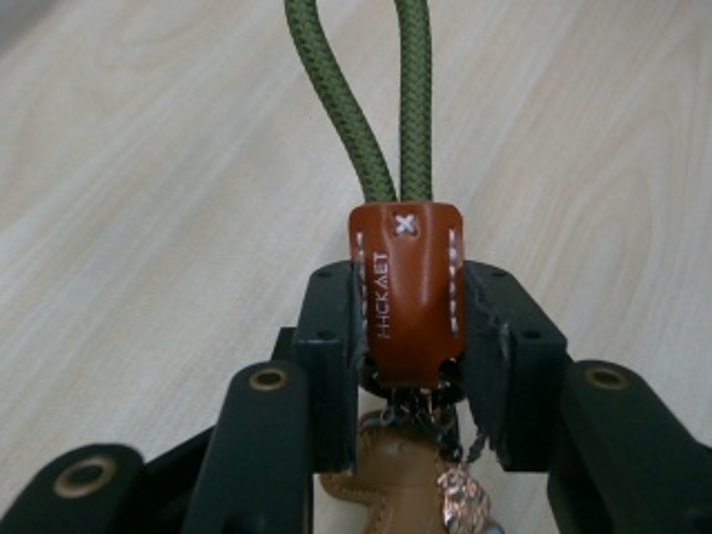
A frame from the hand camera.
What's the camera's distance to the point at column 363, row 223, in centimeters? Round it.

10 centimeters

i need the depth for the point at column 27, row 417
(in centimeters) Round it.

14 centimeters

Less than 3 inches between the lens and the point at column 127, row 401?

No

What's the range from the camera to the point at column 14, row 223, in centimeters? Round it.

16 centimeters

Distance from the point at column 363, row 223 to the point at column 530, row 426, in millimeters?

49 millimeters

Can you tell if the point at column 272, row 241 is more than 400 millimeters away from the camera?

No

